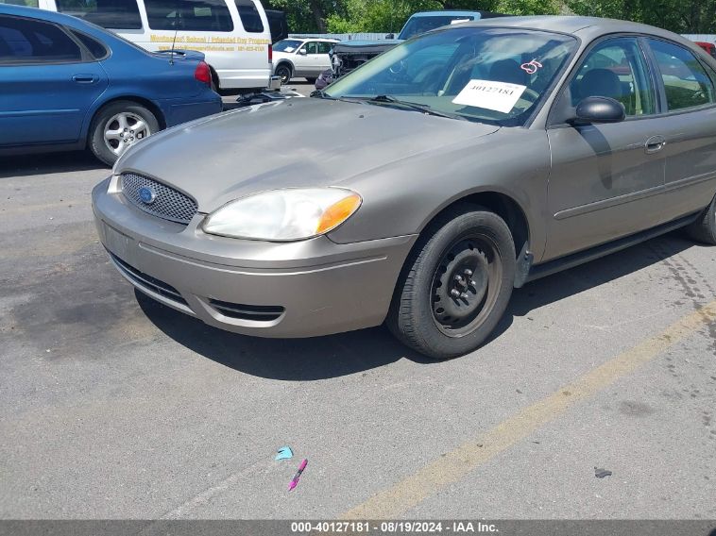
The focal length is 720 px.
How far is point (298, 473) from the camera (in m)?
2.670
